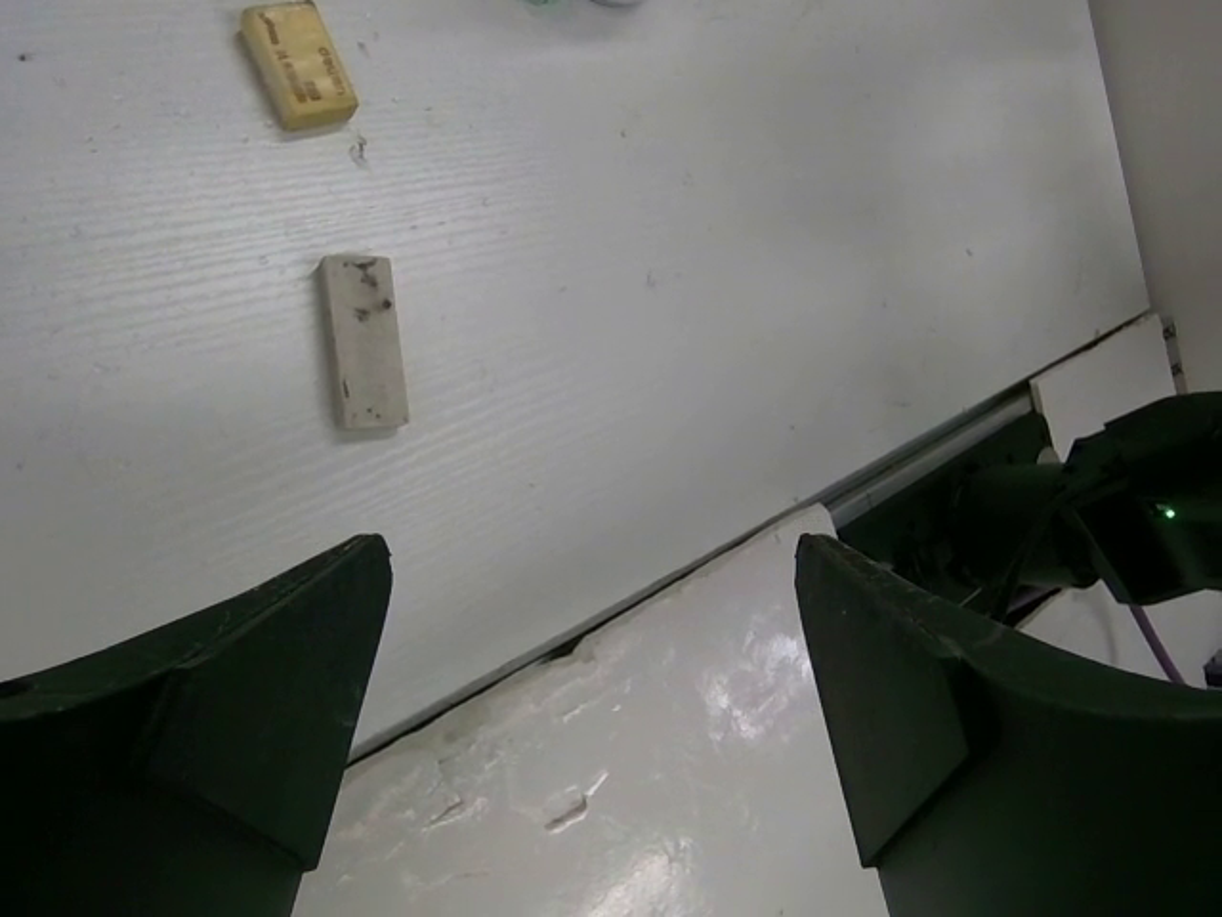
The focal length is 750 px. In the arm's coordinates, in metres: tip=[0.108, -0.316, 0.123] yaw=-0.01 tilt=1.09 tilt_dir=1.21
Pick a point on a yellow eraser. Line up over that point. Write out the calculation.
Yellow eraser: pixel (300, 63)
Where the gripper would land: (404, 546)
Gap right in the image ~ -0.040 m
Gap up in the image ~ 0.147 m
Image right, in the arm's axes = (cos(yaw), sin(yaw)) = (cos(-0.01), sin(-0.01)) = (1.000, -0.010)
Image up, in the arm's axes = (-sin(yaw), cos(yaw)) = (0.010, 1.000)
Move = gap right * image right + gap up * image up = -0.040 * (1.000, -0.010) + 0.147 * (0.010, 1.000) = (-0.039, 0.147) m
Target = tip + move = (0.108, -0.316) + (-0.039, 0.147) = (0.069, -0.169) m
Length of the move = sqrt((-0.039)**2 + 0.147**2) = 0.152 m
Lined up to begin with (within 0.02 m)? 0.152 >= 0.02, so no
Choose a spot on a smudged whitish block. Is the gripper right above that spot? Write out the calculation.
Smudged whitish block: pixel (361, 341)
Where the gripper would land: (404, 546)
Gap right in the image ~ -0.019 m
Gap up in the image ~ 0.064 m
Image right, in the arm's axes = (cos(yaw), sin(yaw)) = (cos(-0.01), sin(-0.01)) = (1.000, -0.010)
Image up, in the arm's axes = (-sin(yaw), cos(yaw)) = (0.010, 1.000)
Move = gap right * image right + gap up * image up = -0.019 * (1.000, -0.010) + 0.064 * (0.010, 1.000) = (-0.018, 0.064) m
Target = tip + move = (0.108, -0.316) + (-0.018, 0.064) = (0.090, -0.252) m
Length of the move = sqrt((-0.018)**2 + 0.064**2) = 0.066 m
Lined up (within 0.02 m)? 0.066 >= 0.02, so no
